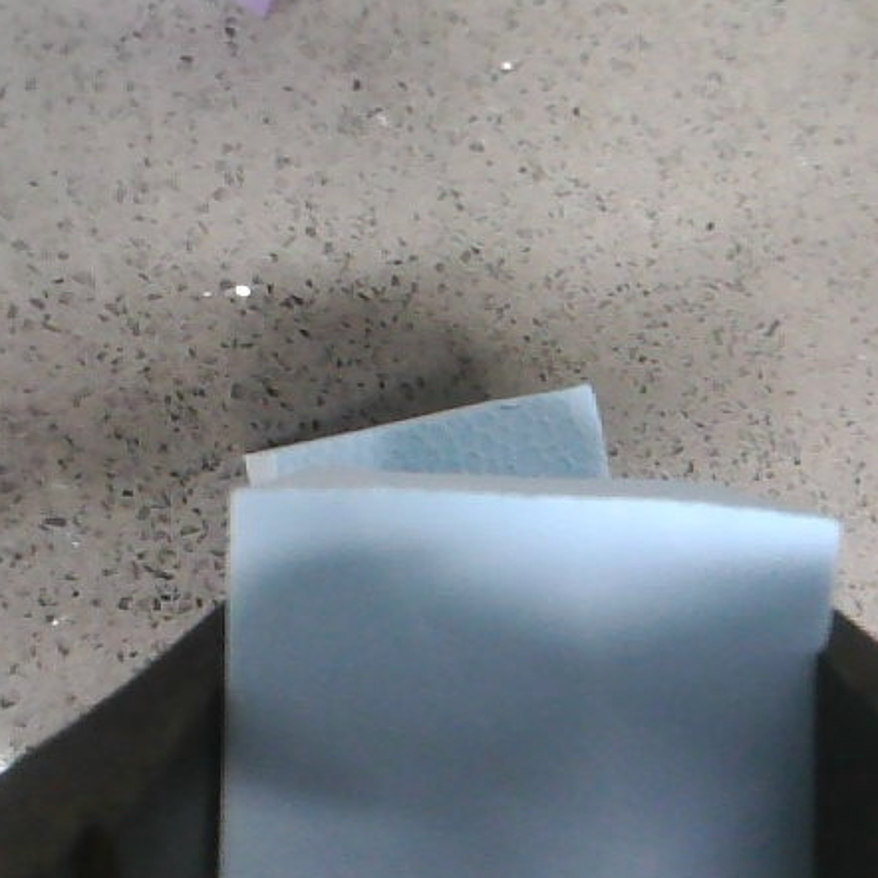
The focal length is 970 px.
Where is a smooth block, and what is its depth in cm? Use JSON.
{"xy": [523, 696], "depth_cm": 9.5}
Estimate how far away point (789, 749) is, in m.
0.10
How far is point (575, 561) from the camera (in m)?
0.10
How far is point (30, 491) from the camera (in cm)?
20.2
